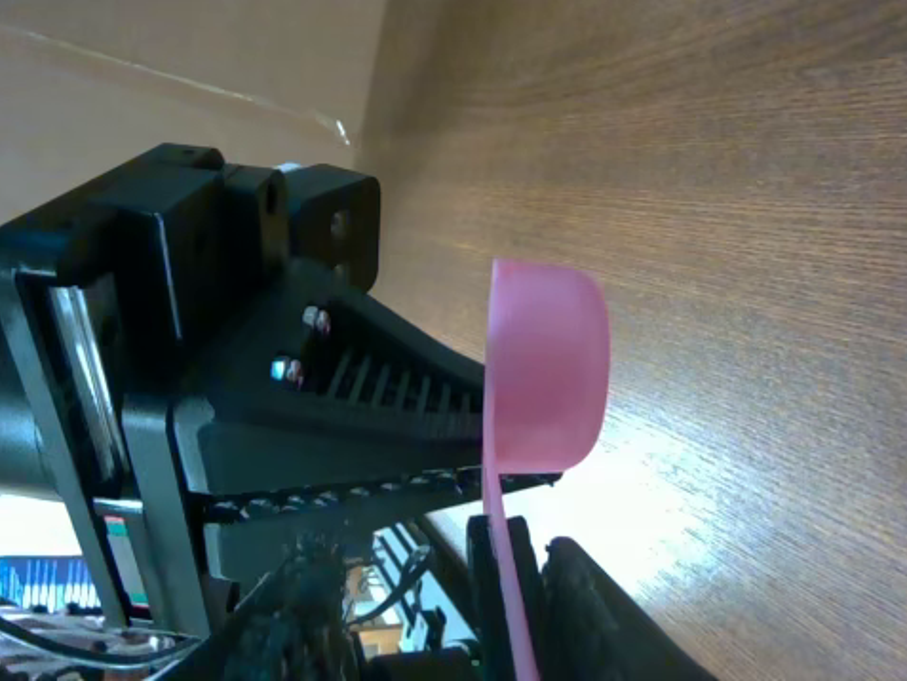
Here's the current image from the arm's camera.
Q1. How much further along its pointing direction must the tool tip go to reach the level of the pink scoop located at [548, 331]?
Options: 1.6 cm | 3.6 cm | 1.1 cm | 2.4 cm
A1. 3.6 cm

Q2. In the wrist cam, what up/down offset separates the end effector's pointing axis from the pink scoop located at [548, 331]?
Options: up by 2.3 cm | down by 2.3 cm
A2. up by 2.3 cm

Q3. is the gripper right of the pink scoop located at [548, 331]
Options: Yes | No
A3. No

